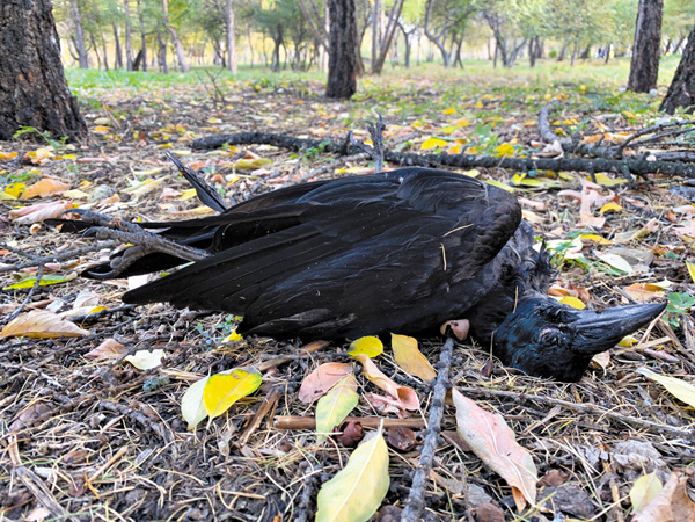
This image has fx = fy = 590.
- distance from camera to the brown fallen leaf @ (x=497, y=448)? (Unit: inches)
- Around 14.0 inches.
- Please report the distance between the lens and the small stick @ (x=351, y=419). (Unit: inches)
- Around 15.1 inches.
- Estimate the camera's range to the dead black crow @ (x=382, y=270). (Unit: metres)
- Around 0.430 metres.
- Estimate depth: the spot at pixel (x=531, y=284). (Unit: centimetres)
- Around 49.4 centimetres.
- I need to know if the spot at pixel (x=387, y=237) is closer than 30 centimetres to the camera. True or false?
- False.
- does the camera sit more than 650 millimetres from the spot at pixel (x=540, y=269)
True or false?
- False.
